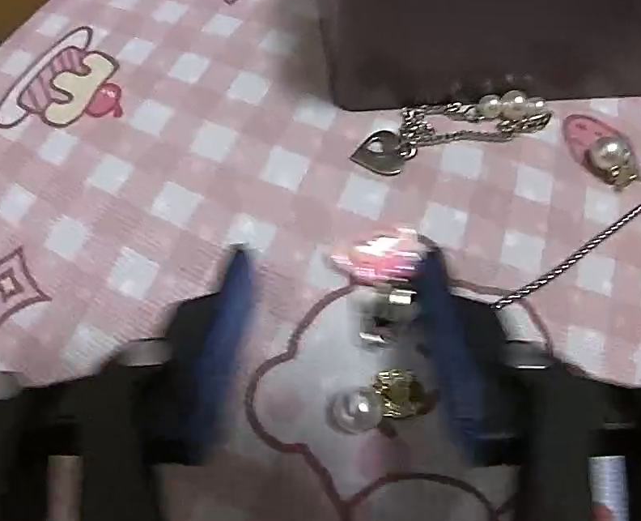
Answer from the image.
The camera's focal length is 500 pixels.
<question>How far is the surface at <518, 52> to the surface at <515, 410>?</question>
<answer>110 millimetres.</answer>
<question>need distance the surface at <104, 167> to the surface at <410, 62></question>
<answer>99 millimetres.</answer>
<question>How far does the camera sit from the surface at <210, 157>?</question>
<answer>146 millimetres.</answer>
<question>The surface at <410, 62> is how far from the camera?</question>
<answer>138 millimetres.</answer>
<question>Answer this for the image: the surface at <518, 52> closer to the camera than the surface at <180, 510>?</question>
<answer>No.</answer>
